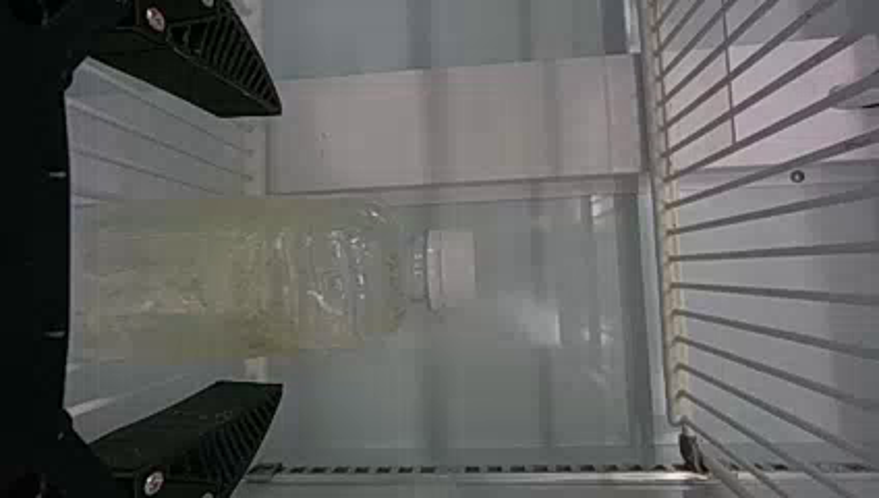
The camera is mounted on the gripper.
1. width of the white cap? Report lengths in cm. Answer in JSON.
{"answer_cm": 1.6}
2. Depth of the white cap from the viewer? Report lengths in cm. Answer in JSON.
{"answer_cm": 16.3}
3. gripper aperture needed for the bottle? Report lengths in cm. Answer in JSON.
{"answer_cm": 5.7}
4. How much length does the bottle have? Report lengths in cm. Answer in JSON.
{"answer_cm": 14.0}
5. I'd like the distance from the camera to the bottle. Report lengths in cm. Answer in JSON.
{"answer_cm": 15.4}
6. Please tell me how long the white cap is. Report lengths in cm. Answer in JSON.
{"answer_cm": 2.7}
